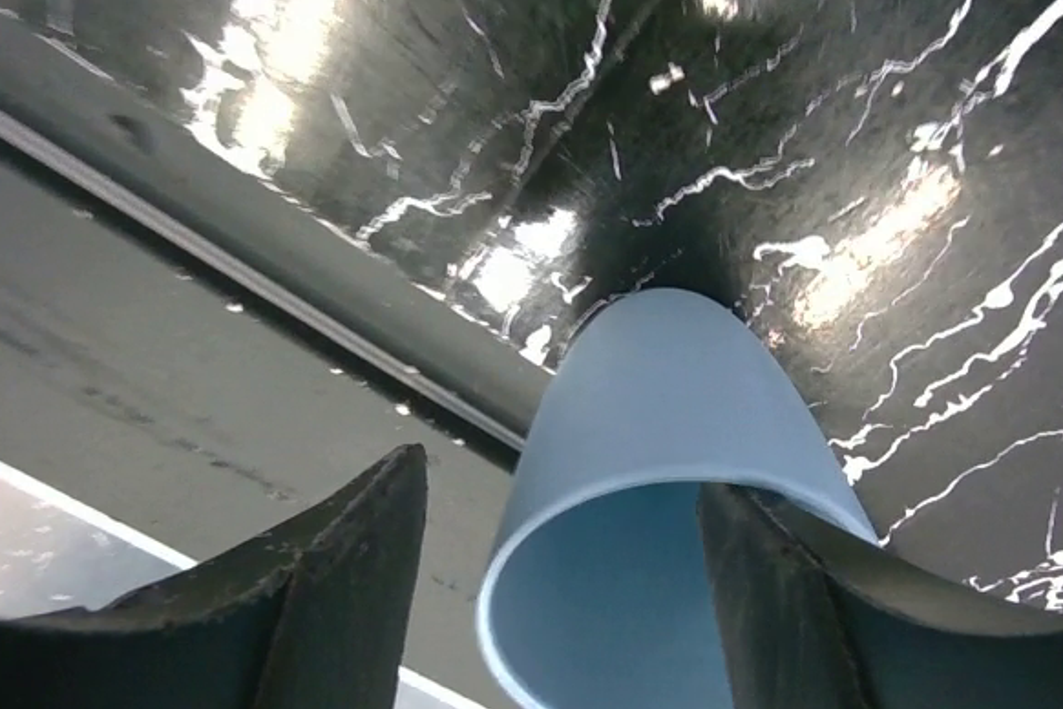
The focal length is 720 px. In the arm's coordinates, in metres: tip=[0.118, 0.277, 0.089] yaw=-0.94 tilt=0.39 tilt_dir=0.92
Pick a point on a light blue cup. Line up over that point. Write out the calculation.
Light blue cup: at (669, 401)
Going straight down, the gripper lands at: (575, 373)
Offset right in the image ≈ 0.022 m
Offset up in the image ≈ 0.018 m (measured parallel to the ground, though from here the point appears below the landing spot)
Image right, in the arm's axes = (cos(yaw), sin(yaw)) = (cos(-0.94), sin(-0.94)) = (0.590, -0.808)
Image up, in the arm's axes = (-sin(yaw), cos(yaw)) = (0.808, 0.590)
Move = offset right * image right + offset up * image up = 0.022 * (0.590, -0.808) + 0.018 * (0.808, 0.590) = (0.028, -0.007) m
Goal = tip + move = (0.118, 0.277) + (0.028, -0.007) = (0.146, 0.270) m
Distance to move = sqrt(0.028^2 + (-0.007)^2) = 0.029 m
Lined up before moving (within 0.02 m)? 0.029 >= 0.02, so no
